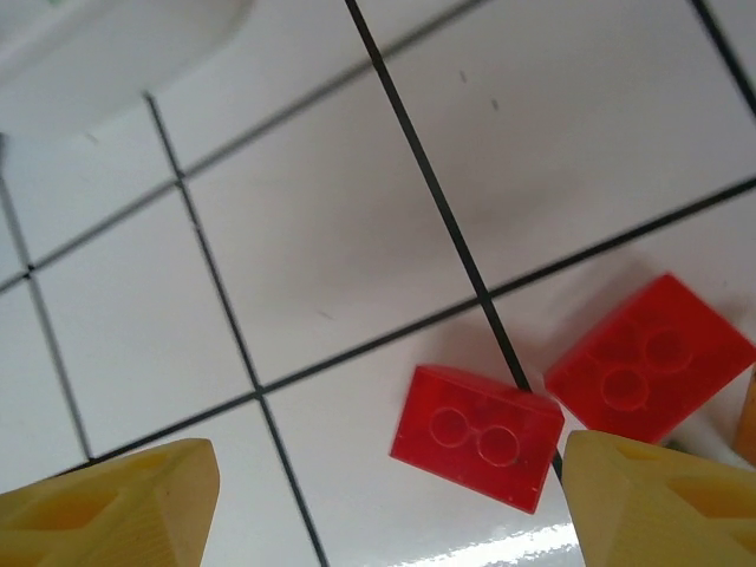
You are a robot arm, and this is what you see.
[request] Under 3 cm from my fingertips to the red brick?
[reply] No
